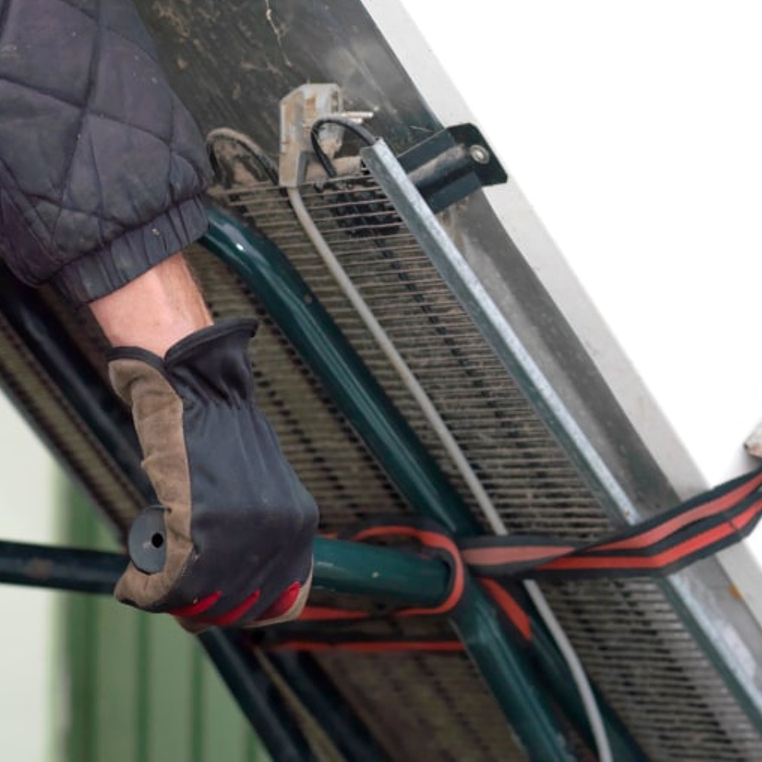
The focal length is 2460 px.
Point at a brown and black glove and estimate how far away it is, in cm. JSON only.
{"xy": [216, 485], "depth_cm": 119.6}
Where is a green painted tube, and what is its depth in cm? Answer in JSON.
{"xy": [104, 569], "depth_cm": 153.6}
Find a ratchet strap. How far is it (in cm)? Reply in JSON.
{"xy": [738, 498], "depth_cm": 133.8}
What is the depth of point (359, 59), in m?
1.296
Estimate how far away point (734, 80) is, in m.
1.354
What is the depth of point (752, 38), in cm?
136.4
